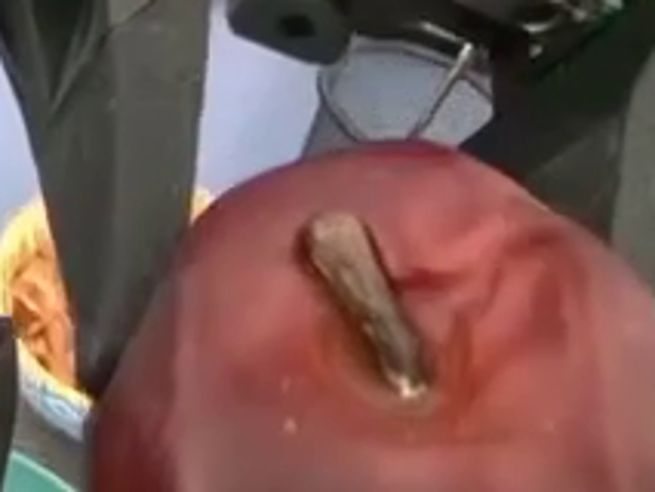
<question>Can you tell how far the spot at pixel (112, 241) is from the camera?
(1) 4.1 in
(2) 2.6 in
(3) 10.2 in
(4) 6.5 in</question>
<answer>(1)</answer>
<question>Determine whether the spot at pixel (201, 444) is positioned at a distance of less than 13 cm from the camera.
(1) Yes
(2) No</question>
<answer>(1)</answer>
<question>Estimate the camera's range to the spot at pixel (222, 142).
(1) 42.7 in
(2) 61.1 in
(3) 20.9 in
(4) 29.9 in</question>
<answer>(3)</answer>
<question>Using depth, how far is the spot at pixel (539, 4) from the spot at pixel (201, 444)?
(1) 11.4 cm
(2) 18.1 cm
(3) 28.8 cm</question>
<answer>(1)</answer>
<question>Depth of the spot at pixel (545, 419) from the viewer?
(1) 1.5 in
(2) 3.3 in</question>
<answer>(2)</answer>
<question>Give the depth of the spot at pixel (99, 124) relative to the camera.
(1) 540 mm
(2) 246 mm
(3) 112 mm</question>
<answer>(3)</answer>
